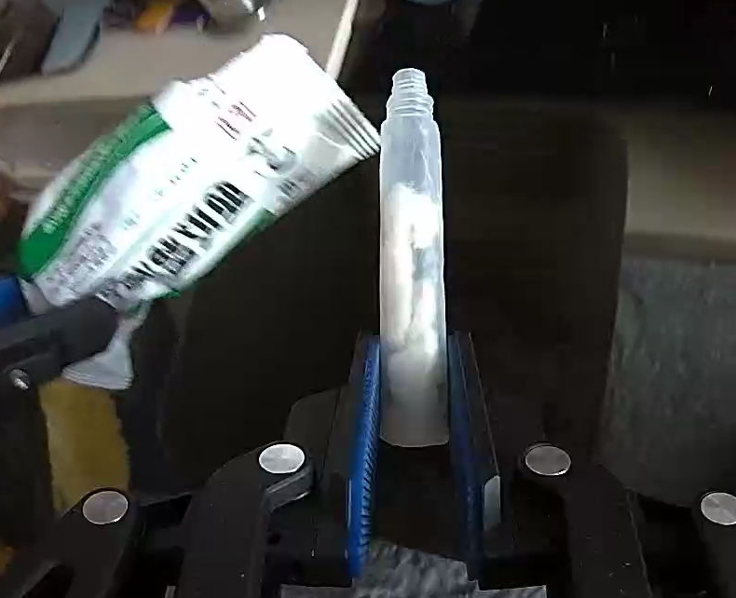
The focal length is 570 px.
Input: Which is farther from the spot the photo was taken from, the spot at (147, 108) or the spot at (215, 315)?
Output: the spot at (215, 315)
Input: depth check: the spot at (238, 151) vs the spot at (724, 0), which is farther
Output: the spot at (724, 0)
Input: Roughly how far is the spot at (724, 0) from the spot at (238, 151) in the actual scene? Answer in cm.
Output: about 26.9cm
Input: Between the spot at (661, 29) and the spot at (478, 8), which is further from where the shot was taken?
Output: the spot at (478, 8)
Input: Calculate the distance from the spot at (478, 8) to the spot at (147, 108). Answer in cm.
Output: about 21.8cm
Input: Between the spot at (661, 29) and the spot at (215, 315), how far is it? Answer in cm.
Output: about 26.7cm
Input: i need the depth for the spot at (359, 88)
Answer in cm.
Output: about 29.3cm
